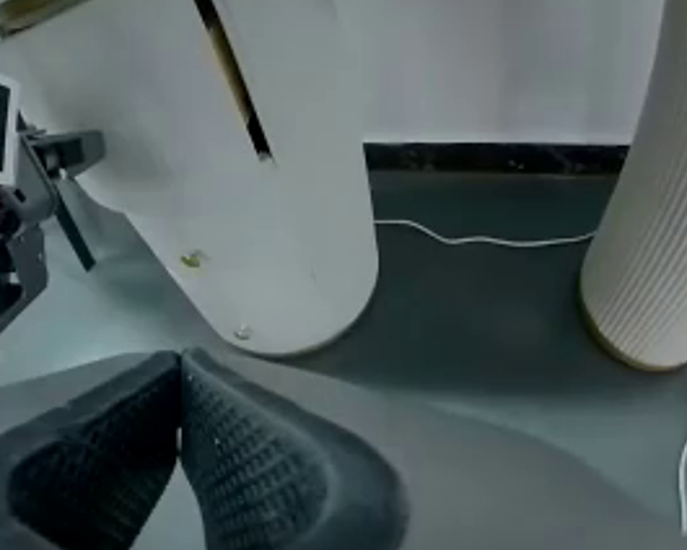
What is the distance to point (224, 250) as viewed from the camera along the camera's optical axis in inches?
18.65

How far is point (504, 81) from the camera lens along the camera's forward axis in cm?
78.5

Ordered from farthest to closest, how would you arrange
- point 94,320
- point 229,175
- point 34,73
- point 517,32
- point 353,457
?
point 94,320 > point 517,32 > point 229,175 > point 34,73 > point 353,457

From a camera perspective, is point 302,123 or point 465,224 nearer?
point 302,123

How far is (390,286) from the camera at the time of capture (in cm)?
86.8

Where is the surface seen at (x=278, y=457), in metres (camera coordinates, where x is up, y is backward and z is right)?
(-0.037, -0.081, -0.011)

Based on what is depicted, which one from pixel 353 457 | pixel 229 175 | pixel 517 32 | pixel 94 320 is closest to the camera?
pixel 353 457

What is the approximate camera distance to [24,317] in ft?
3.04

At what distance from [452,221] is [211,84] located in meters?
0.72

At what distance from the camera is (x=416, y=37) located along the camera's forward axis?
2.375 feet

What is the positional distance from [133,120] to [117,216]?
0.97 m

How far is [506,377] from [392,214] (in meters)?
0.42

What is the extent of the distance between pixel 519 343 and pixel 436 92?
20.41 inches

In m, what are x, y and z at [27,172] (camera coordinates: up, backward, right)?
(0.048, -0.161, -0.169)

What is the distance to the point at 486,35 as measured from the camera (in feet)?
2.30

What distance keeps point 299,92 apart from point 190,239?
0.706 ft

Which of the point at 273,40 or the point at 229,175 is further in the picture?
the point at 229,175

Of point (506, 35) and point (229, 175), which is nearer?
point (229, 175)

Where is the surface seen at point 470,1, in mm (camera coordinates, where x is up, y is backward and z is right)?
(471, -648, 275)

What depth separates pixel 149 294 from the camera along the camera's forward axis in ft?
3.09

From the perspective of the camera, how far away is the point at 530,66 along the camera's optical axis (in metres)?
0.75

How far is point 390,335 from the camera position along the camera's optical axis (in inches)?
32.15

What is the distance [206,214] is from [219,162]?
0.238 feet
